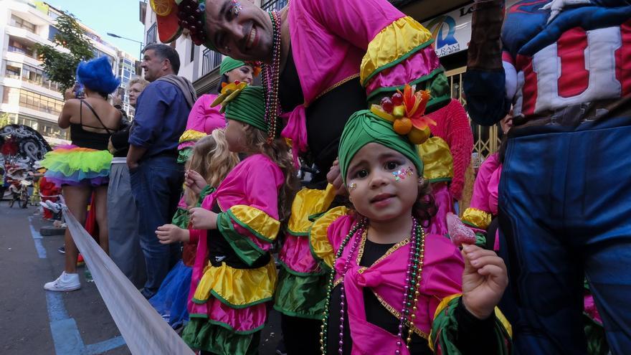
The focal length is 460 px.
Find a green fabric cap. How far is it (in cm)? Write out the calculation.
Position in the image: (373, 133)
Edges: (342, 134), (415, 146)
Size in pixels = √((415 - 342)² + (146 - 134)²) = 74 px
Physical size ≈ 19.0 cm
Distance from the camera = focal length · physical size / size in pixels = 460 · 19.0 / 74 = 118.1 cm
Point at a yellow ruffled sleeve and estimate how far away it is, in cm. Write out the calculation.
Position in the image: (394, 46)
Edges: (359, 72), (422, 25)
Size in pixels = √((422 - 359)² + (72 - 25)²) = 79 px
Physical size ≈ 20.8 cm
Distance from the camera = focal length · physical size / size in pixels = 460 · 20.8 / 79 = 121.1 cm
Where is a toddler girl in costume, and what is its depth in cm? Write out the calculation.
Position in the image: (195, 192)
Edges: (165, 318), (216, 129)
Size in pixels = √((216 - 165)² + (318 - 129)²) = 196 px
Physical size ≈ 92.9 cm
Distance from the camera = focal length · physical size / size in pixels = 460 · 92.9 / 196 = 218.0 cm
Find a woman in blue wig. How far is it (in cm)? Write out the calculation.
Position in the image: (84, 158)
Edges: (69, 289), (95, 59)
Size in pixels = √((95 - 69)² + (289 - 59)²) = 231 px
Physical size ≈ 150.9 cm
Distance from the camera = focal length · physical size / size in pixels = 460 · 150.9 / 231 = 300.5 cm
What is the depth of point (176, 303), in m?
2.31
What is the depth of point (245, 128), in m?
1.74
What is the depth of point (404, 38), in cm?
123.7
